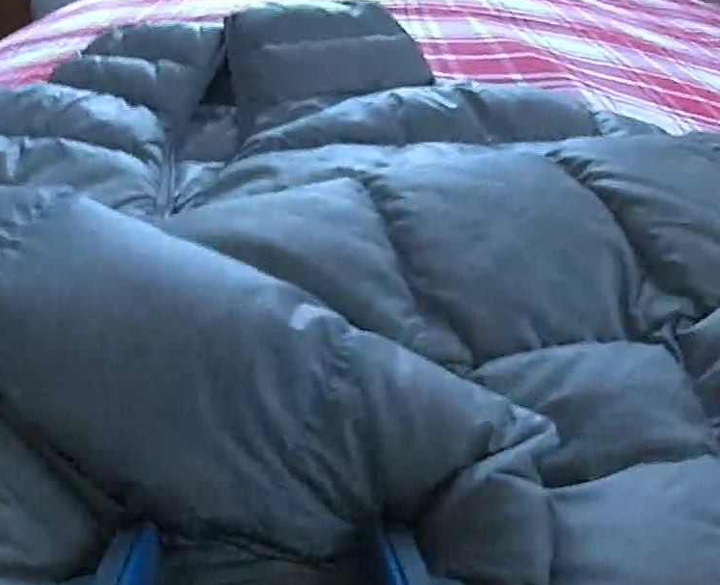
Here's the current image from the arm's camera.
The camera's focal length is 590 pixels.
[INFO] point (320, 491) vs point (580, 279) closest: Point (320, 491)
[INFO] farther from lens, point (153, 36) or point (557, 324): Point (153, 36)
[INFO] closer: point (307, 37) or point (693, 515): Point (693, 515)
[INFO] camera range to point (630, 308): 156mm
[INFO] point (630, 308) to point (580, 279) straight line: 18mm
